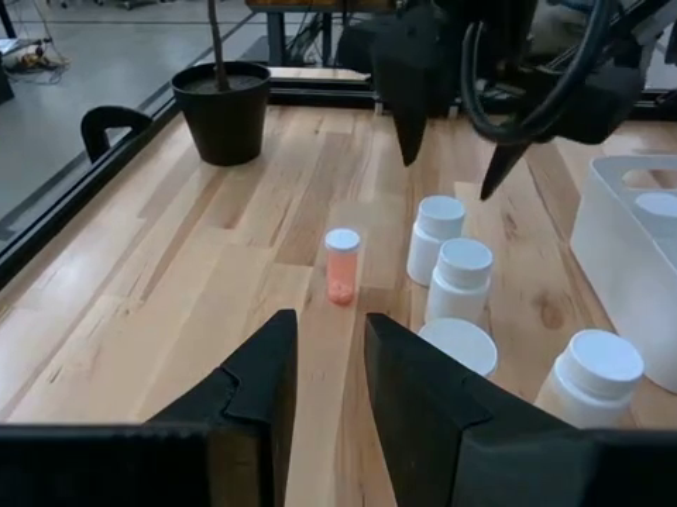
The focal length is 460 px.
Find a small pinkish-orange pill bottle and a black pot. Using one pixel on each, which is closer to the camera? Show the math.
Small pinkish-orange pill bottle: pixel (343, 240), depth ≈ 34.8 cm
Black pot: pixel (224, 113), depth ≈ 52.0 cm
Comparison: 34.8 < 52.0
Closer to the camera: small pinkish-orange pill bottle
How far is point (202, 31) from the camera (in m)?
4.458
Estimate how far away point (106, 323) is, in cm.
37.4
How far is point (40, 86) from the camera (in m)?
3.424
